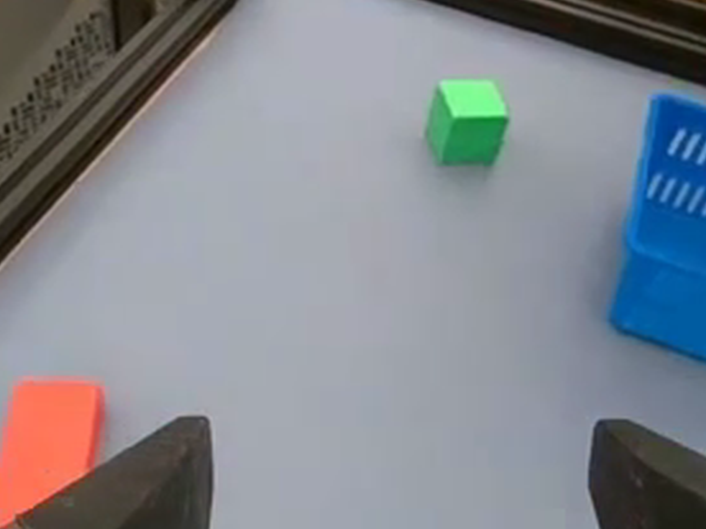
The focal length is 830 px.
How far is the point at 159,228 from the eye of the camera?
1.230ft

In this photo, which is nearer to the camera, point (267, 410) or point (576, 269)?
point (267, 410)

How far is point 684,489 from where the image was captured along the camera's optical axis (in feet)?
0.272

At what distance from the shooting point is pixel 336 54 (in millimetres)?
483

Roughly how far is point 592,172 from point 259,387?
0.222 metres

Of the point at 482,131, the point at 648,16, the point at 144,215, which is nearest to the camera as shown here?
the point at 144,215

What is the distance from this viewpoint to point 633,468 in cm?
9.3

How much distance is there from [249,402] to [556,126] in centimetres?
24.7

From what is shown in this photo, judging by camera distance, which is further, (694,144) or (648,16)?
(648,16)

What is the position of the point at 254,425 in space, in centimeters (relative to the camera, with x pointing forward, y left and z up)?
(31.4, 3.8, -6.2)

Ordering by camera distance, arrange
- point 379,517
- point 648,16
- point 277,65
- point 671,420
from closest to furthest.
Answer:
point 379,517 < point 671,420 < point 277,65 < point 648,16

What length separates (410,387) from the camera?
1.101 ft

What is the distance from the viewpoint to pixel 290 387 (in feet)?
1.075

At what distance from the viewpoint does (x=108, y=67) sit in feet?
1.377

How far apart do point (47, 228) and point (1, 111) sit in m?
0.541

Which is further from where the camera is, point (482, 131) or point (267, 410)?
point (482, 131)

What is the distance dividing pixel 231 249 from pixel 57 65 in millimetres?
628

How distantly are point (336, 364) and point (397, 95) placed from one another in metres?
0.187

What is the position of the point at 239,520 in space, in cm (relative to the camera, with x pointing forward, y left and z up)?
(28.7, 4.0, -9.1)

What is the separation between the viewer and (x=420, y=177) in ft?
1.382

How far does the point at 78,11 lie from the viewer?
3.207 feet

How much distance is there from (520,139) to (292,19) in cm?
15.6

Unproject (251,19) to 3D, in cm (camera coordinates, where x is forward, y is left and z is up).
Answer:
(49.6, 6.0, 14.3)
